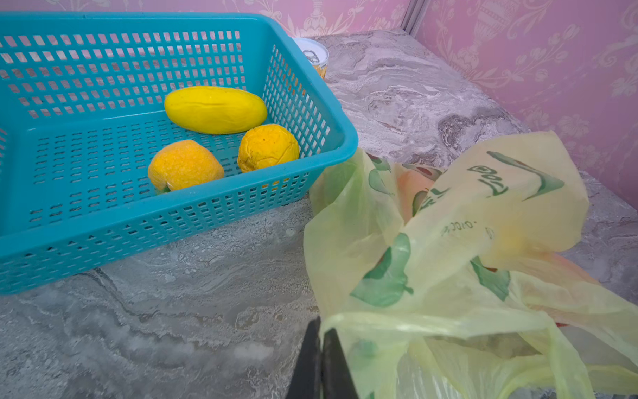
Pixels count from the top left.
point (86, 363) compared to point (380, 88), nearer	Point (86, 363)
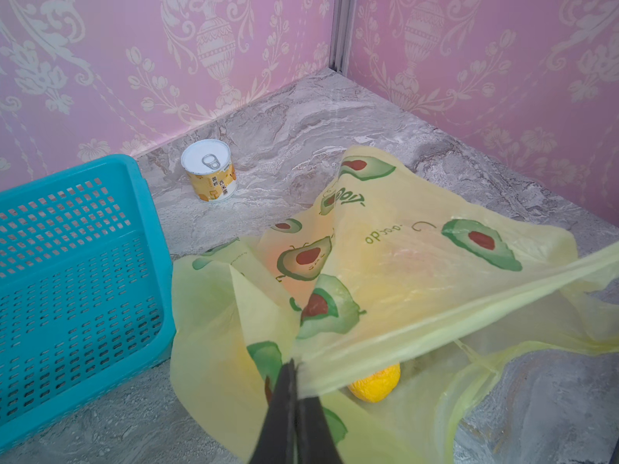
point (516, 162) compared to point (583, 209), nearer	Point (583, 209)
